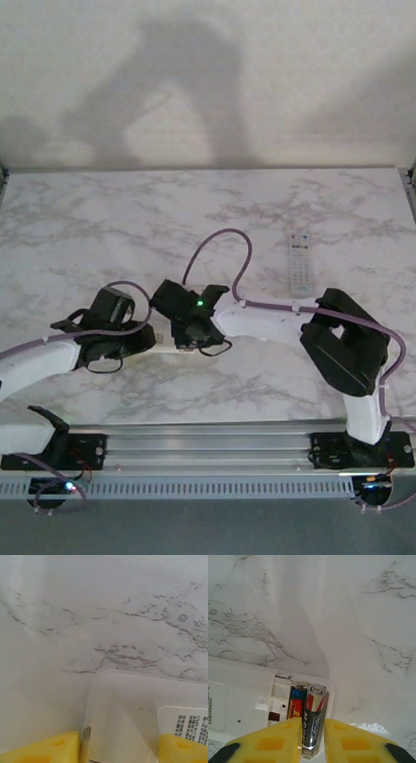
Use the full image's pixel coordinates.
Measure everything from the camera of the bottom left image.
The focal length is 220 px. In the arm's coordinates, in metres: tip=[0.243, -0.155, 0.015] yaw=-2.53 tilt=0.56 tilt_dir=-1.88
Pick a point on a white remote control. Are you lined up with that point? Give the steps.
White remote control: at (125, 711)
Where the gripper would land: (121, 743)
Error right in the picture ~ -0.004 m
Error up in the picture ~ 0.019 m
Picture right, in the arm's axes = (cos(yaw), sin(yaw)) = (cos(-2.53), sin(-2.53)) = (-0.819, -0.574)
Picture up, in the arm's axes = (-sin(yaw), cos(yaw)) = (0.574, -0.819)
Move = error right * picture right + error up * picture up = -0.004 * (-0.819, -0.574) + 0.019 * (0.574, -0.819) = (0.014, -0.013) m
Target = tip + move = (0.243, -0.155) + (0.014, -0.013) = (0.257, -0.168) m
Distance to move = sqrt(0.014**2 + (-0.013)**2) = 0.019 m
Lined up (within 0.02 m)? 0.019 < 0.02, so yes
